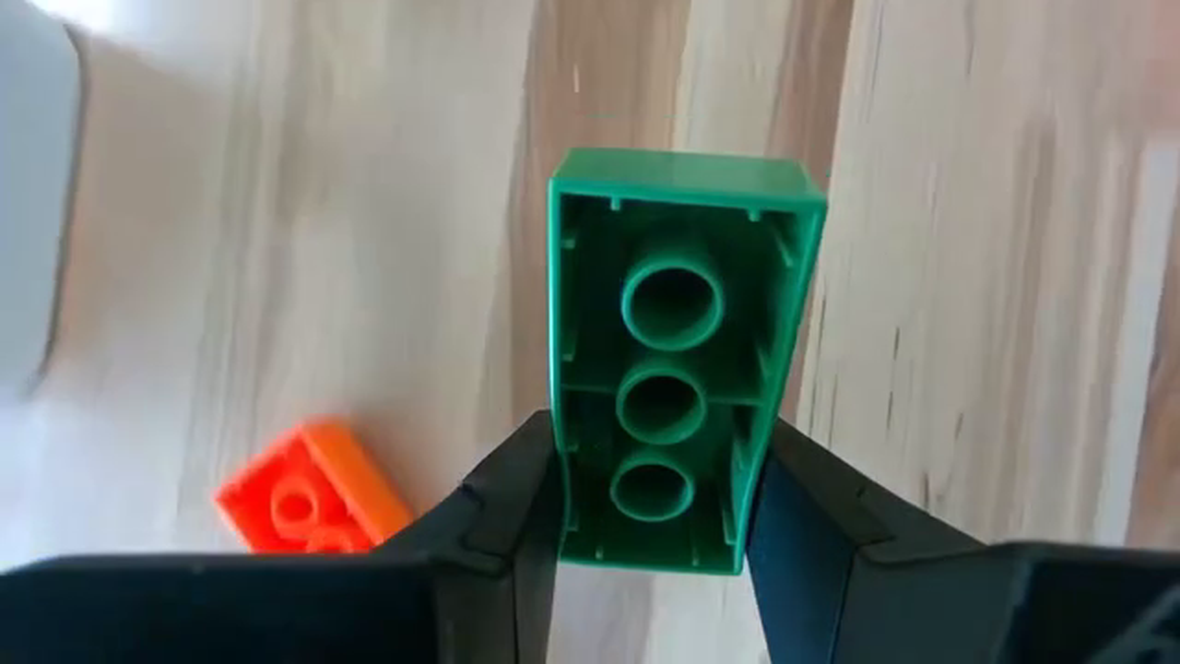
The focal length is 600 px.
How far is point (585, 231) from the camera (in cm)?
8.1
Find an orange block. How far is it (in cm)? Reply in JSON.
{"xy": [308, 500], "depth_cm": 15.7}
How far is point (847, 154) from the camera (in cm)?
16.2
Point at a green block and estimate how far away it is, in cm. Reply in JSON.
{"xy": [683, 229], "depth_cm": 7.9}
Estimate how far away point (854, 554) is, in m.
0.061
